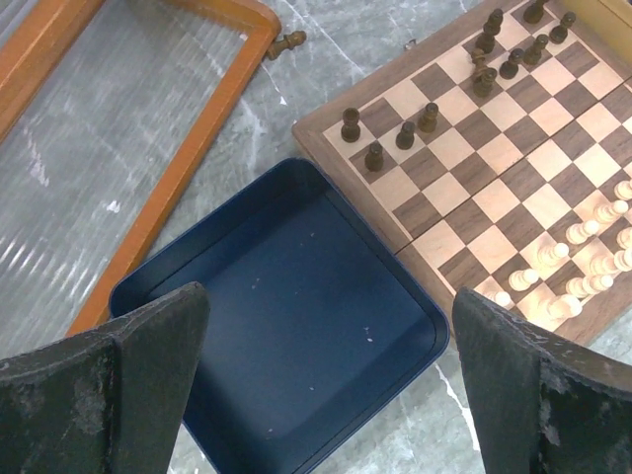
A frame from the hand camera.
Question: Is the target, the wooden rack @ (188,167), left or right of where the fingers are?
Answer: left

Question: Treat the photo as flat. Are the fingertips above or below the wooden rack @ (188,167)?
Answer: below

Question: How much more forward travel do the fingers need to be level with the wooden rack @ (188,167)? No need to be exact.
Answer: 0.20 metres

